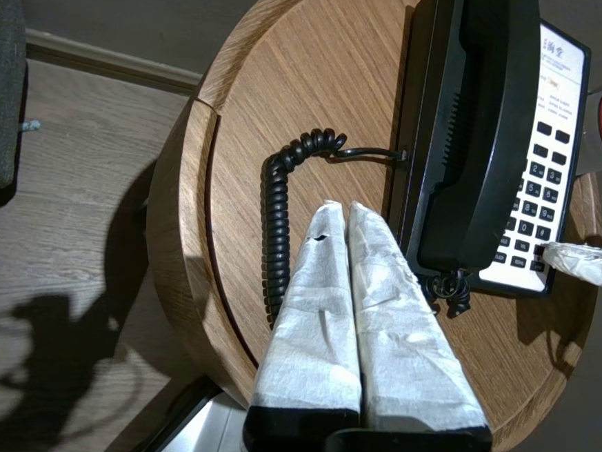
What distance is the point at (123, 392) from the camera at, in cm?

The point at (123, 392) sits about 81.5cm away.

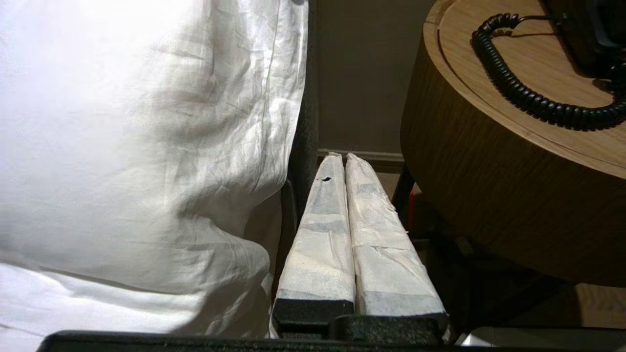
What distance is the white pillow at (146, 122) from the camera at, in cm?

The white pillow at (146, 122) sits about 19.9cm away.

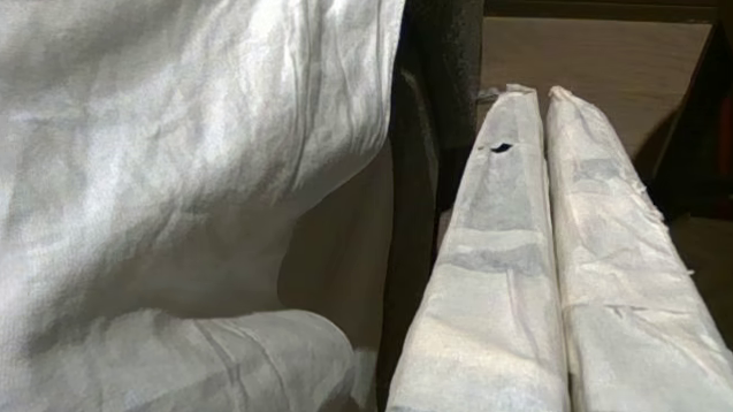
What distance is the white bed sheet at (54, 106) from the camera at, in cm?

The white bed sheet at (54, 106) sits about 16.8cm away.

